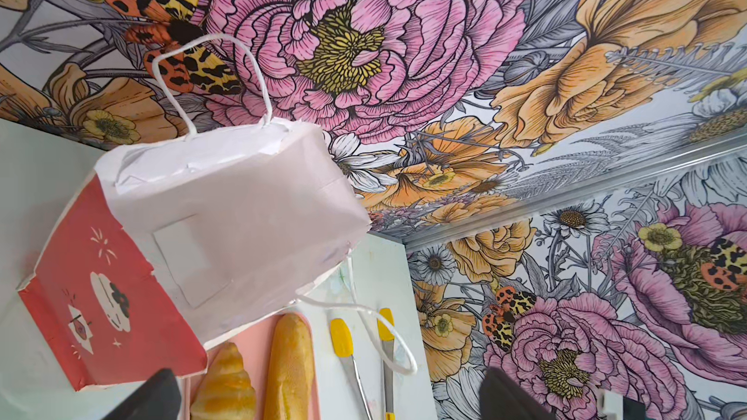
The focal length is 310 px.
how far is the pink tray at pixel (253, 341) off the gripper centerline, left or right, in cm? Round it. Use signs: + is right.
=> -12
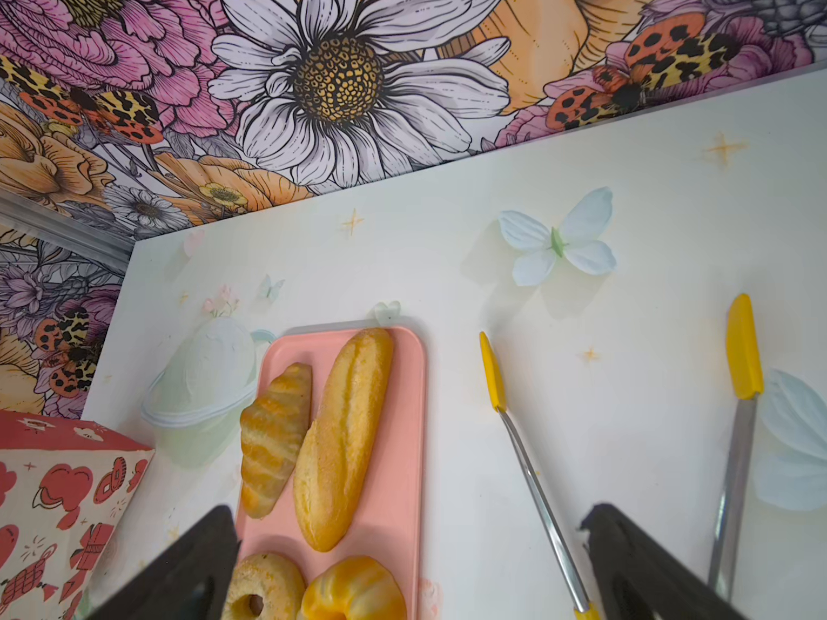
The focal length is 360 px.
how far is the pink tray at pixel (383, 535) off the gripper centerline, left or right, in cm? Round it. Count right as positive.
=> -3
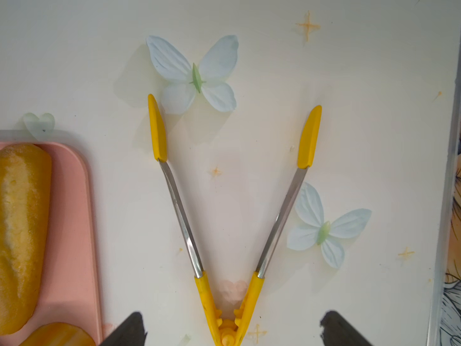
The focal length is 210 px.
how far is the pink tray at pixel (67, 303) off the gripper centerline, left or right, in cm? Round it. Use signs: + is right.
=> -21
